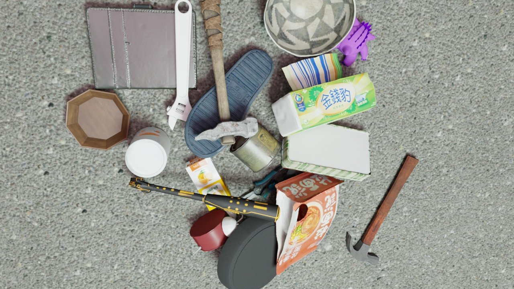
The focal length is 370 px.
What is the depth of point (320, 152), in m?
0.81
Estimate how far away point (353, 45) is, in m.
0.77
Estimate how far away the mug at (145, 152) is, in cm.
76.5
